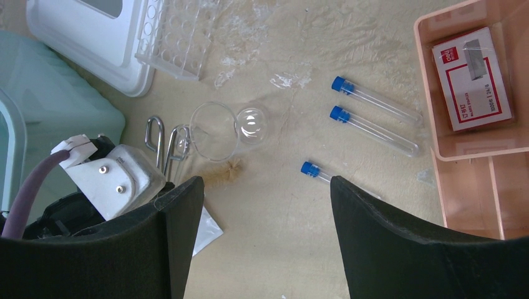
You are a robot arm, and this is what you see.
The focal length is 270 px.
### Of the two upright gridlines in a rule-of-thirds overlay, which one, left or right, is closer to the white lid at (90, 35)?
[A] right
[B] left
[B]

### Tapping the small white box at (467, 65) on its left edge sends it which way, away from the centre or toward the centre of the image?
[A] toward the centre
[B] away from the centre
[B]

